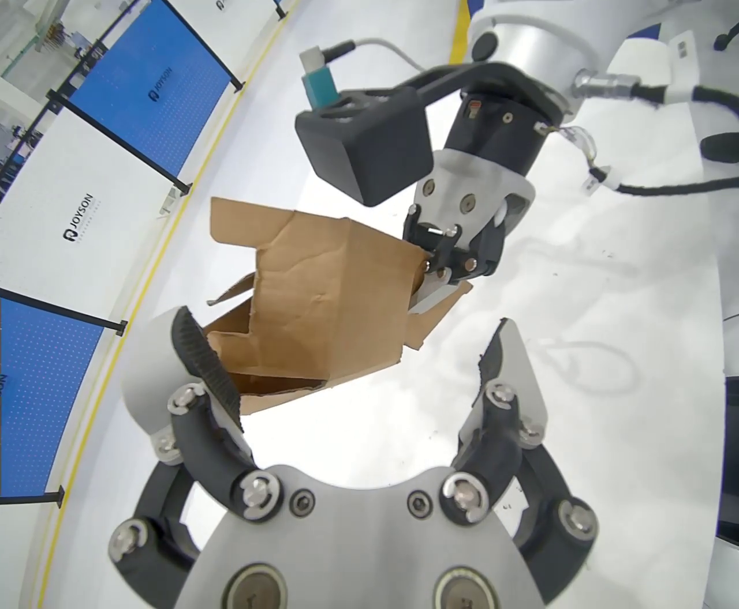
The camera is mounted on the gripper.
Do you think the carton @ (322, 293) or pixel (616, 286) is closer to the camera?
carton @ (322, 293)
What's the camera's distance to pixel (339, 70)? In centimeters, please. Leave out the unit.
198.6
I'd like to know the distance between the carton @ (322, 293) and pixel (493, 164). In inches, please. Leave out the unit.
4.7
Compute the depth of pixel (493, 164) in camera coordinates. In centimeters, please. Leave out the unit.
15.2
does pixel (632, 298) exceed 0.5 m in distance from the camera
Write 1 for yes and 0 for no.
0
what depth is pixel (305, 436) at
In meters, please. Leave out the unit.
0.378
